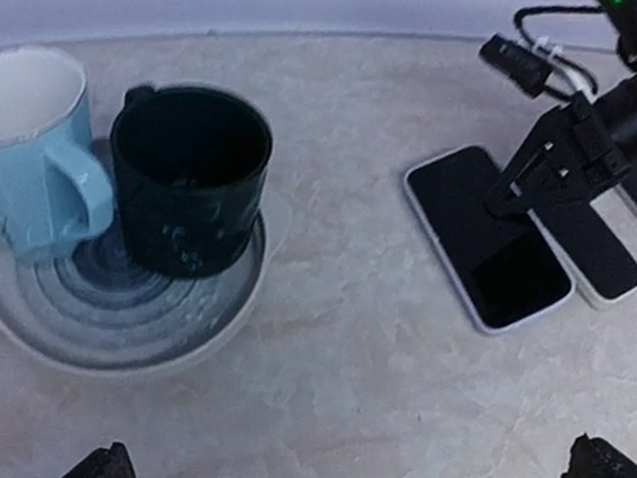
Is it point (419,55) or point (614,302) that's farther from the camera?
point (419,55)
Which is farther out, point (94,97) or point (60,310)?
point (94,97)
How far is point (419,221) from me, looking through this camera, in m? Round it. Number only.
0.41
